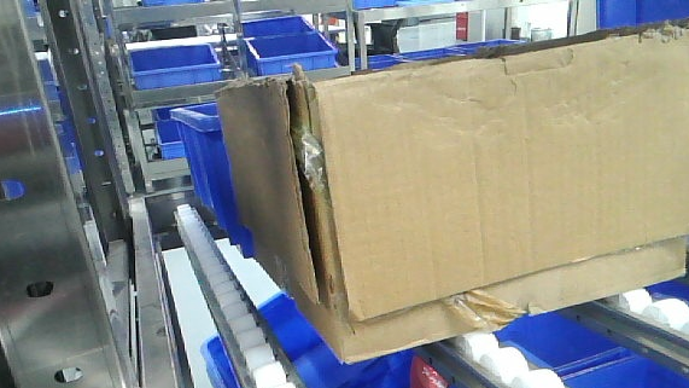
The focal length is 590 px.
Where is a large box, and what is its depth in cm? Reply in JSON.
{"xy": [502, 169], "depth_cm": 40.5}
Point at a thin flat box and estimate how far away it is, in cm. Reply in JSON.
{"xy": [515, 313], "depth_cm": 43.8}
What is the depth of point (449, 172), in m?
0.391
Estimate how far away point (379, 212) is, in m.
0.381
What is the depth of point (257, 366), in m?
0.431
